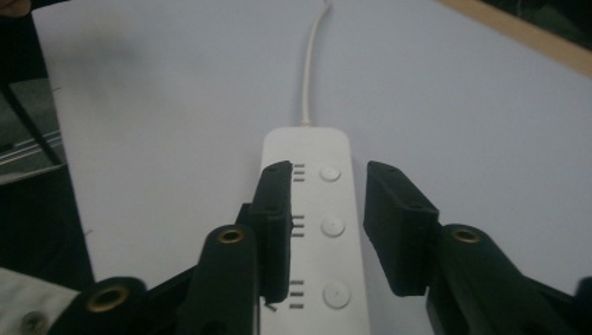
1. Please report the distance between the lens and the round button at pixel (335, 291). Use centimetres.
16.8 centimetres
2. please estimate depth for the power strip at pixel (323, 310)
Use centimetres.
16.3 centimetres
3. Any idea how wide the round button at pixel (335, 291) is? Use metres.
0.015 metres
